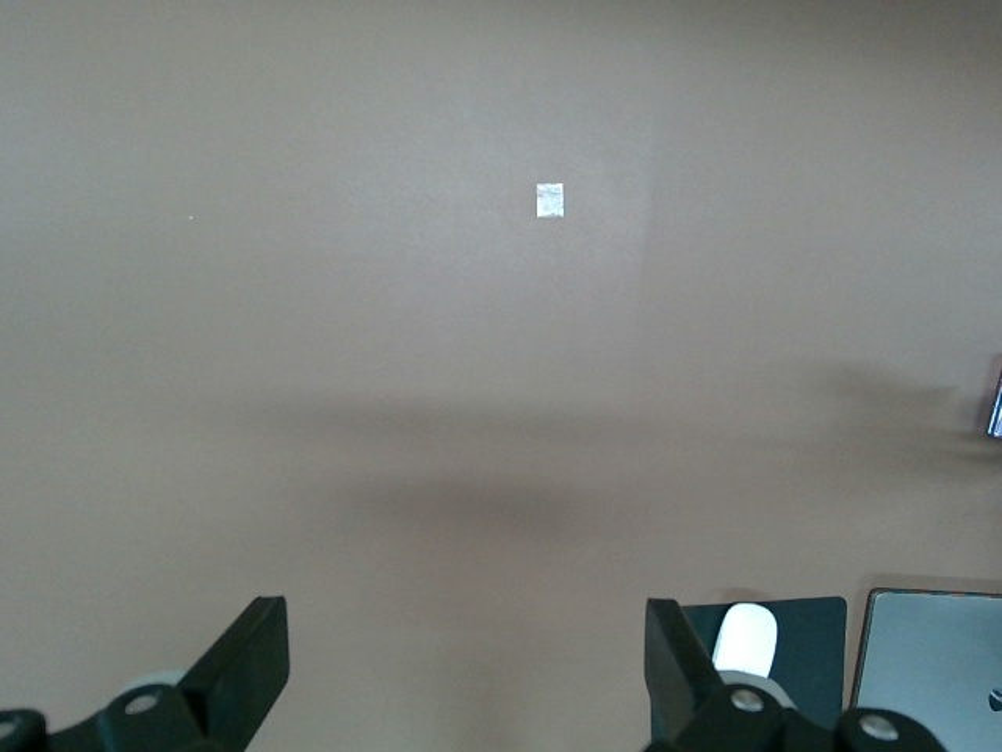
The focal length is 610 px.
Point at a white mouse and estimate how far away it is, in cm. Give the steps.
Pixel: (747, 639)
Edge pixels: (741, 670), (752, 604)
Size in pixels = √((752 − 741)² + (670 − 604)²) = 67 px
Real size ≈ 7.1 cm
Distance = focal length × real size ÷ size in pixels = 610 × 7.1 ÷ 67 = 64.6 cm
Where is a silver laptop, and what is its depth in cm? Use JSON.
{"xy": [932, 666], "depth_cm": 62.8}
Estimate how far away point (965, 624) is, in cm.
62.2
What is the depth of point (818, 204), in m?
0.561
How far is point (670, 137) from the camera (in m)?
0.548
